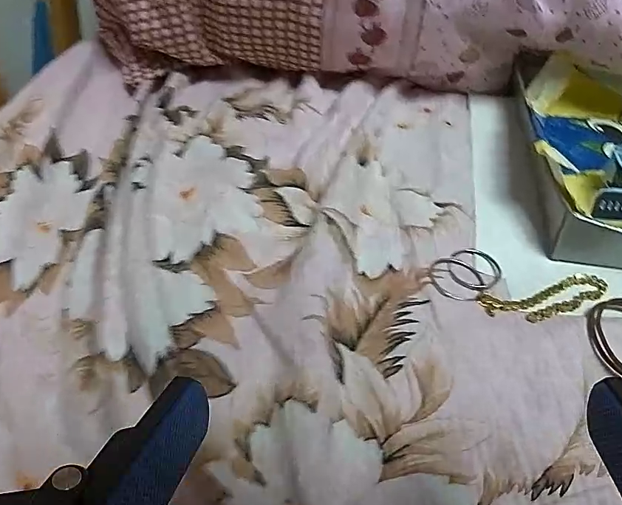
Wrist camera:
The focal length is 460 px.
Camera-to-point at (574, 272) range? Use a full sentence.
In this image, the depth of the point at (574, 272) is roughly 8.9 in.

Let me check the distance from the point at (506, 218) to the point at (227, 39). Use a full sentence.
Going straight from the point at (506, 218) to the point at (227, 39) covers 10.3 in.

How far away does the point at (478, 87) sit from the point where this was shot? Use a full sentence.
The point at (478, 87) has a depth from the camera of 14.5 in.

